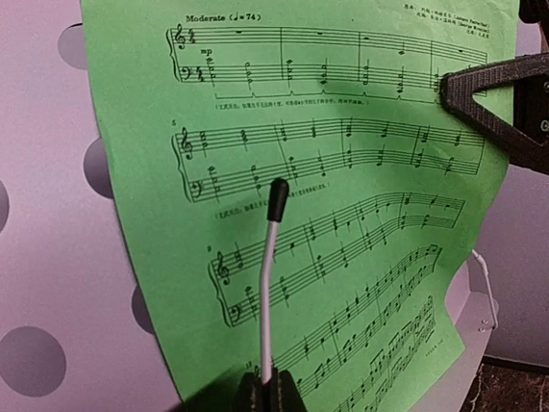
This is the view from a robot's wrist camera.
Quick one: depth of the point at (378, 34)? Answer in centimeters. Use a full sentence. Measured from the camera, the point at (378, 34) is 13.2 cm away.
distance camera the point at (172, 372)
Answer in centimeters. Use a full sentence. From the lens, the point at (172, 372) is about 9.6 cm away.
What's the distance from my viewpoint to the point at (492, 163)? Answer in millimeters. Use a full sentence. Seen from the camera, the point at (492, 163) lies at a depth of 147 mm.
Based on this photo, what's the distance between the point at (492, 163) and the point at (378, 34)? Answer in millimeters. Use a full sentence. The direct distance between the point at (492, 163) and the point at (378, 34) works out to 89 mm.
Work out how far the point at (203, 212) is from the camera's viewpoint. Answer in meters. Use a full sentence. Measured from the camera, the point at (203, 212) is 0.112 m away.
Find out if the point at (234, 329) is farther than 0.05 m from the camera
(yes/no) Yes.
